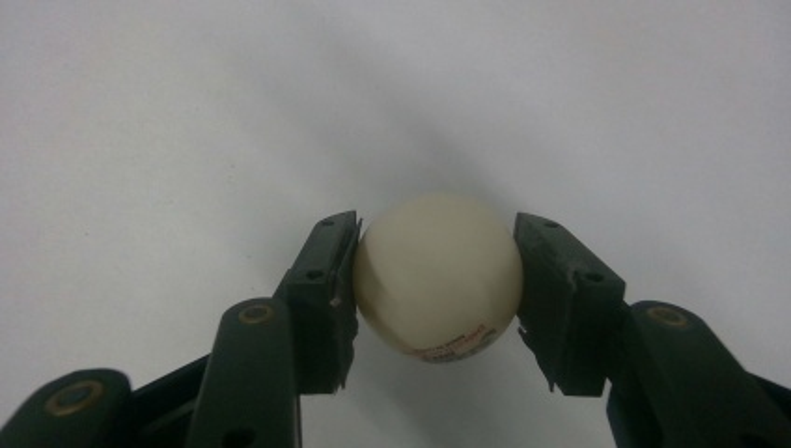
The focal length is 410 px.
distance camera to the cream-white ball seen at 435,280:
7.0 centimeters
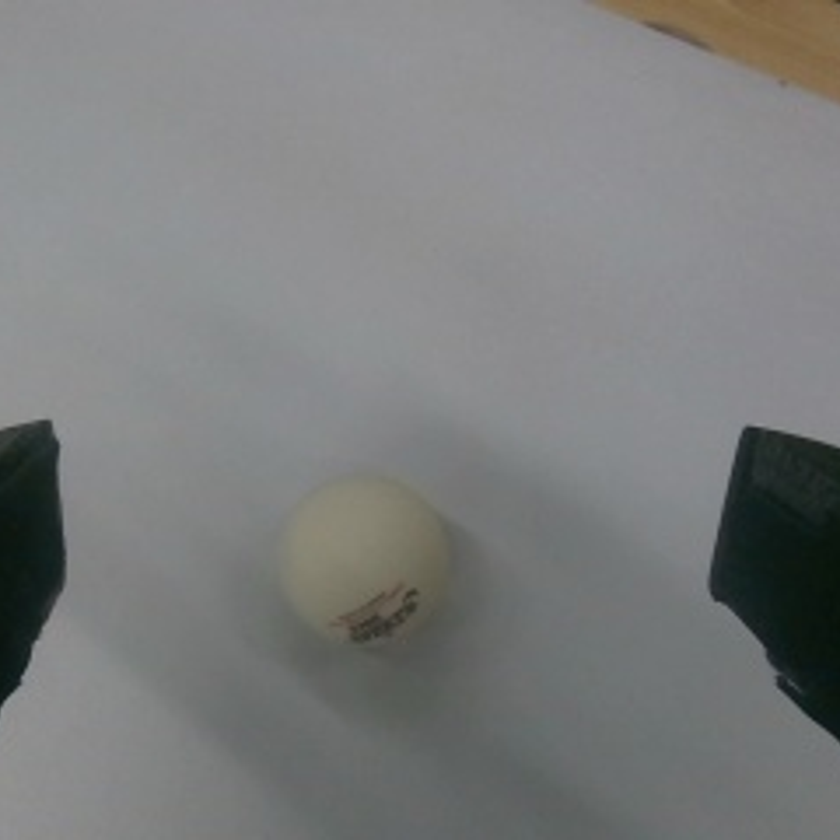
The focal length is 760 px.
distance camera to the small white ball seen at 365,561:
16.5 centimeters
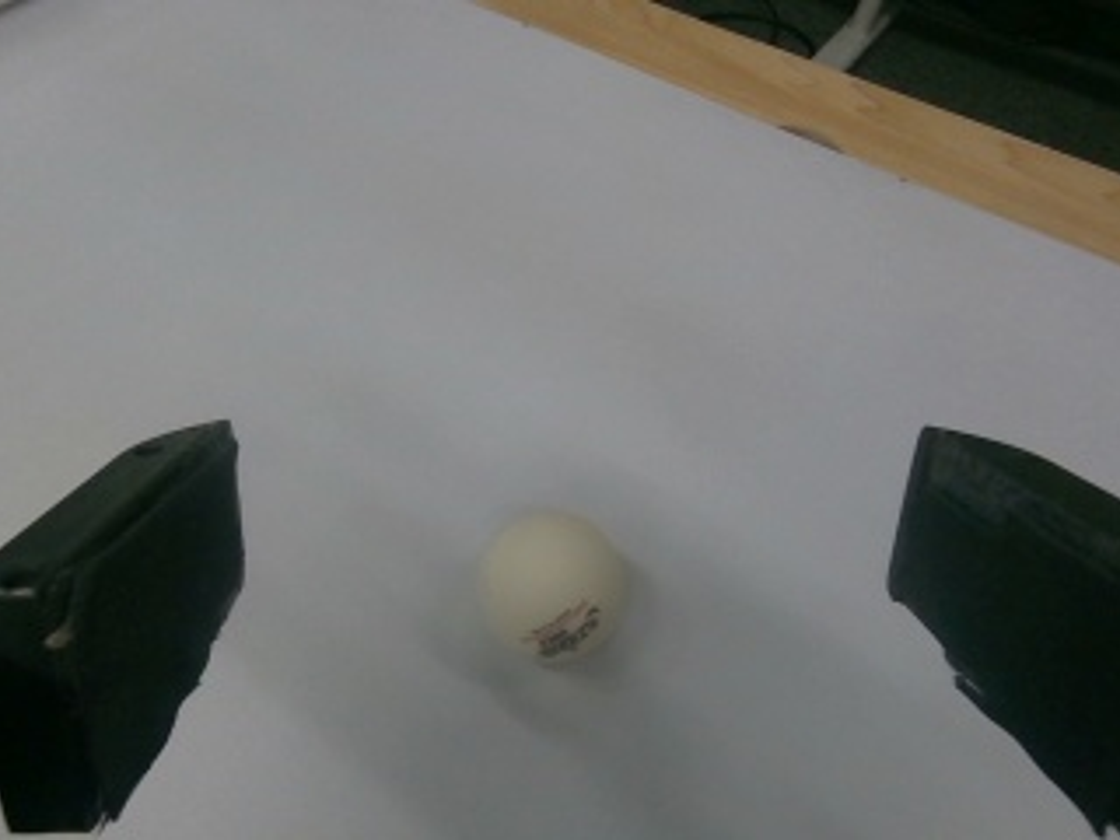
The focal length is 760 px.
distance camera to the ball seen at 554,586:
18.9 centimeters
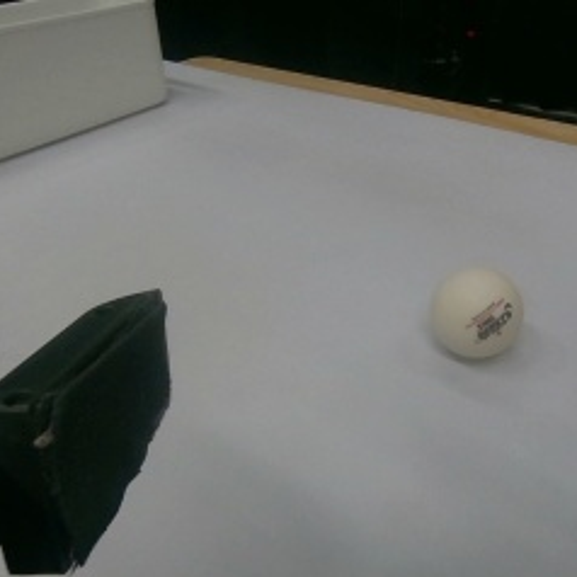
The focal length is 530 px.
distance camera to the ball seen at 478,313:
21.6 centimeters
